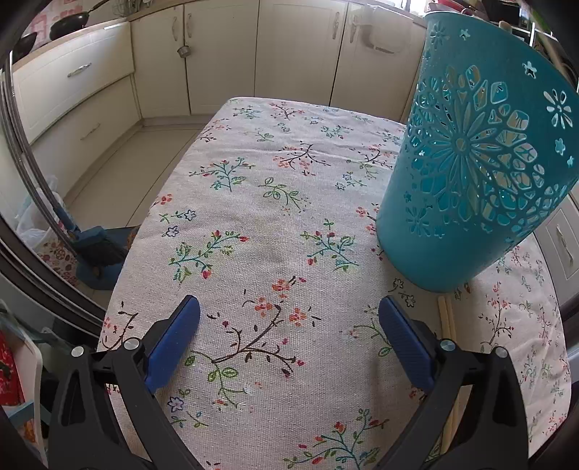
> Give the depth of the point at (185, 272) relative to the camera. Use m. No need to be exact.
0.13 m.
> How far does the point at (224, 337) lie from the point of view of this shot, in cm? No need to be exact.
11 cm.
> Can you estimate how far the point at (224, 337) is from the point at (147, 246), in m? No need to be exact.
0.08 m.
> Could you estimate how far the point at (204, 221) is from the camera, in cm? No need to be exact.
15 cm.
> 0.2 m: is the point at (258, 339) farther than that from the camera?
No.
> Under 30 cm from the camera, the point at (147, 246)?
Yes.
